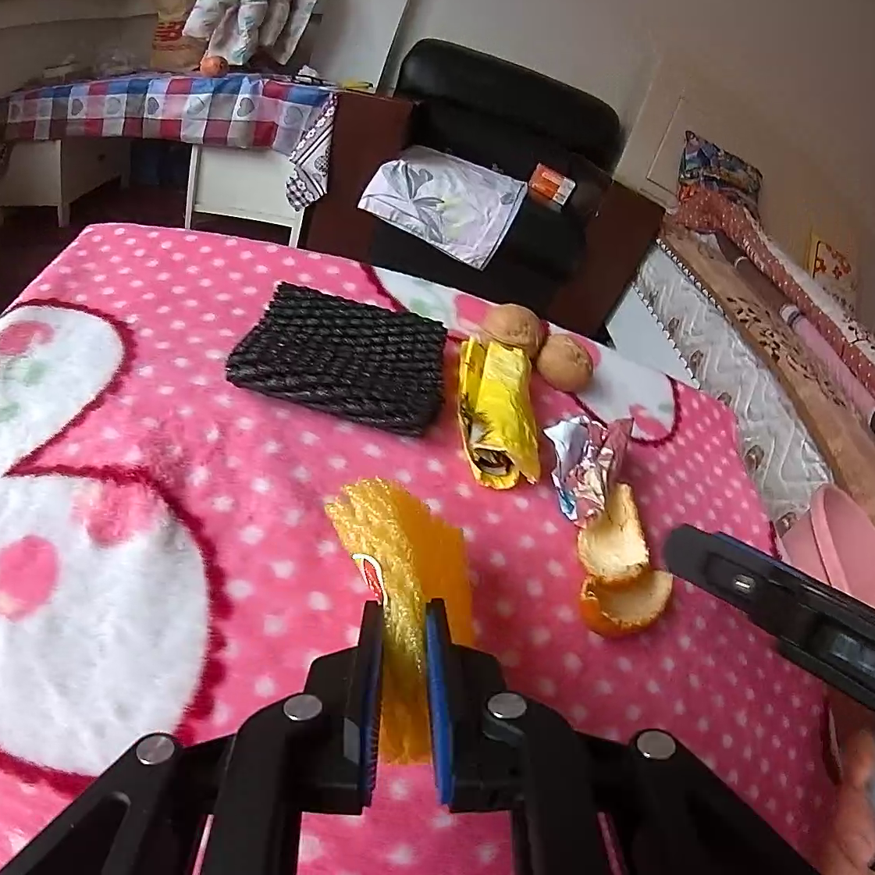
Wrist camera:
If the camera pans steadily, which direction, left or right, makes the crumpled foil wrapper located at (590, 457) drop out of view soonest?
left
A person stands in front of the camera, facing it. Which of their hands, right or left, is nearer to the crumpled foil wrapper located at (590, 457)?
left
